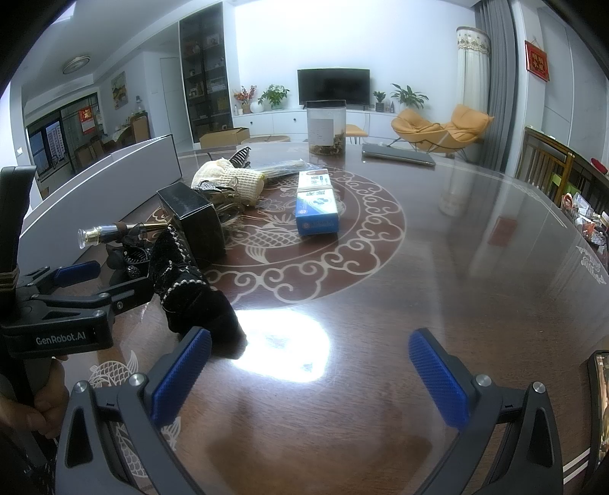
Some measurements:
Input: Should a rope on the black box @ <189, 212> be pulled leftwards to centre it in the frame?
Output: No.
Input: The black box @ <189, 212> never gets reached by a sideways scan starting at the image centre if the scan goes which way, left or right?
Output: Right.
